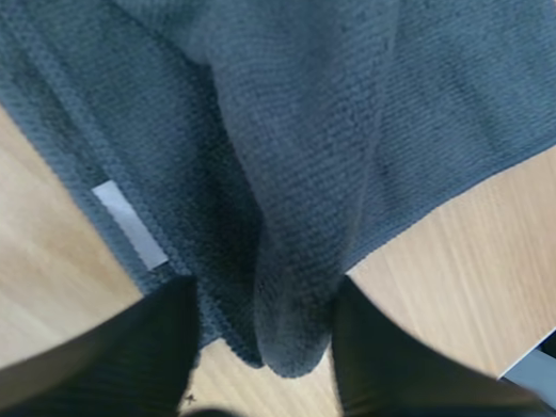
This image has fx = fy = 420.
what depth is point (430, 110) at
Report lengths in centimetres. Spell it out.
Answer: Fifteen centimetres.
In this photo, does point (469, 293) lie less than 9.6 centimetres from the point the shot was taken from? Reply YES or NO.
Answer: NO.
Tell me: point (199, 211) or the towel at (311, 94), which is nearer the camera?
Answer: The towel at (311, 94).
What's the depth to point (107, 130) in centimetres? Spell it out.
Answer: Twelve centimetres.
What's the range from the camera to point (53, 238) in centimetres? Spell it out.
Answer: Thirteen centimetres.
Point (213, 134) is how far from the towel at (311, 94) in centimetres? Spell it out.
Answer: Five centimetres.
Say the depth of point (56, 71). Report lengths in centimetres. Spell it out.
Answer: Twelve centimetres.
